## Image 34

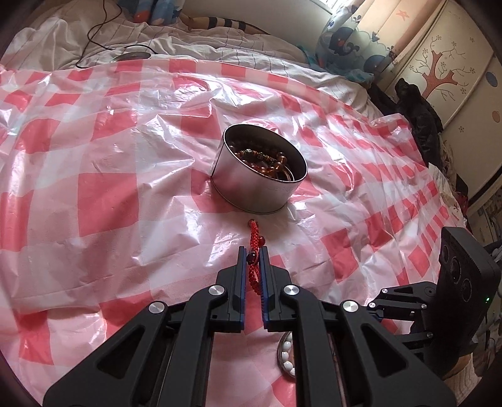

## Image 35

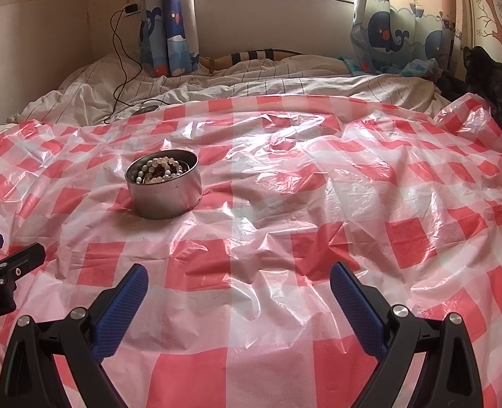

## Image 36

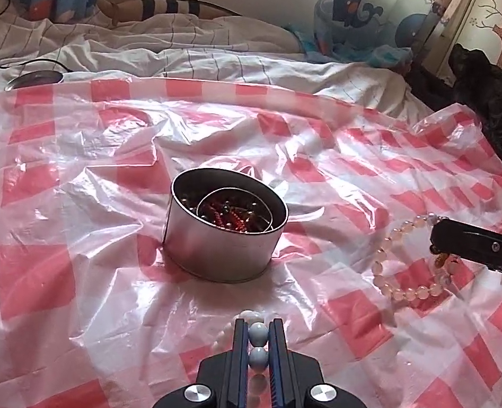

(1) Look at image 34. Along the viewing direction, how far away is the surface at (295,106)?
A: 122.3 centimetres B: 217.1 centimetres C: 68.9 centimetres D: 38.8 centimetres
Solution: D: 38.8 centimetres
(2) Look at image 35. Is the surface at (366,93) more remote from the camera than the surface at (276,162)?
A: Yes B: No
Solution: A: Yes
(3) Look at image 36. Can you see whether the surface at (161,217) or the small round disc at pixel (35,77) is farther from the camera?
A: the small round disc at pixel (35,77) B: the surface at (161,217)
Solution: A: the small round disc at pixel (35,77)
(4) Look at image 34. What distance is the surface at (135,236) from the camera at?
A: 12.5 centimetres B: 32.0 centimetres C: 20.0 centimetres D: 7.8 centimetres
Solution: A: 12.5 centimetres
